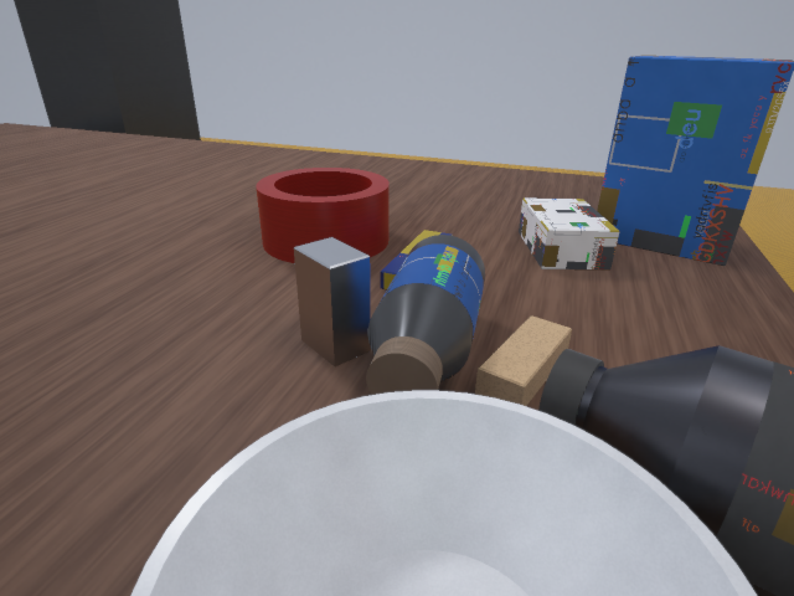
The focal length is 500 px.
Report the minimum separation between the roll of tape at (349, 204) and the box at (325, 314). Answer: 4 in
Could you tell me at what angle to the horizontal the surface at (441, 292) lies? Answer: 20°
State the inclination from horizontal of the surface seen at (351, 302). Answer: 90°
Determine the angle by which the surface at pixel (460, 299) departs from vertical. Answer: 45°
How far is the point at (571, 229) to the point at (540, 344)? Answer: 5 in
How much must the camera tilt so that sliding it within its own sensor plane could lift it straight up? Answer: 28°
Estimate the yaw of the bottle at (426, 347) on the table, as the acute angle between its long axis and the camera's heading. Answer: 13°
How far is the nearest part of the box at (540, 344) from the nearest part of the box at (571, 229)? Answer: 4 in
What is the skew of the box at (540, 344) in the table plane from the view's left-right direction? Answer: 54°
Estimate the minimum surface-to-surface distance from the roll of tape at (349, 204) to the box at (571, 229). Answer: 4 in
